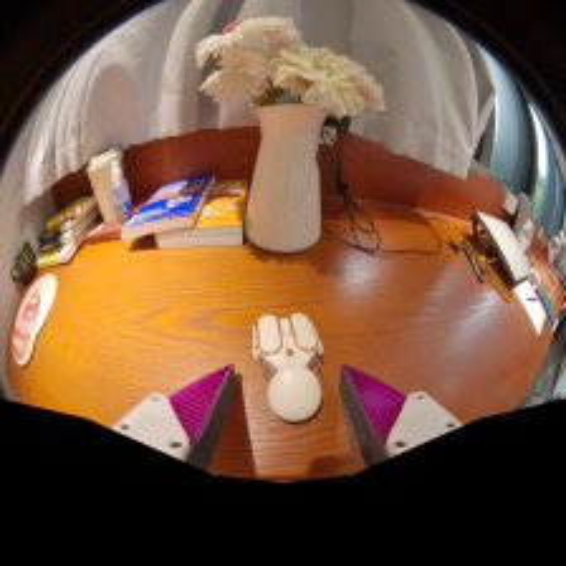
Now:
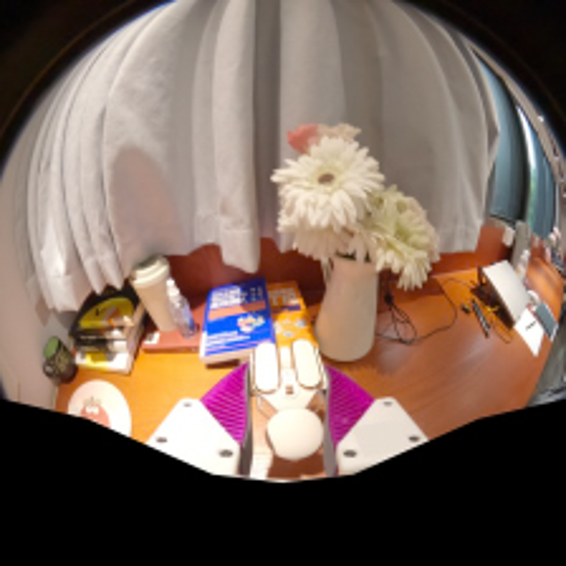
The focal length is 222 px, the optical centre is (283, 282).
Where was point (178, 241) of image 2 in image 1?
[133, 131]
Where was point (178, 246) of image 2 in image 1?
[132, 136]
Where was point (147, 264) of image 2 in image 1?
[103, 152]
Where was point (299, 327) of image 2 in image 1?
[228, 209]
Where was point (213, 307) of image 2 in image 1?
[155, 195]
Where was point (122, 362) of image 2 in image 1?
[65, 251]
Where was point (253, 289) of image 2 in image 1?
[198, 180]
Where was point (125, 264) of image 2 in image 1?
[85, 151]
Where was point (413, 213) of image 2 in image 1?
[337, 59]
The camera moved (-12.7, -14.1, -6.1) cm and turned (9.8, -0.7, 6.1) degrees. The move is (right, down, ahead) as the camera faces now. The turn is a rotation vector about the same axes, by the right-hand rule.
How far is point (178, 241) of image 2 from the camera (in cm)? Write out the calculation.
Same point in image 1: (133, 131)
Lens distortion: too large to triangulate
Estimated depth: about 39.4 cm
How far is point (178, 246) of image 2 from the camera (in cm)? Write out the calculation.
Same point in image 1: (132, 136)
Lens distortion: too large to triangulate
Estimated depth: about 40.0 cm
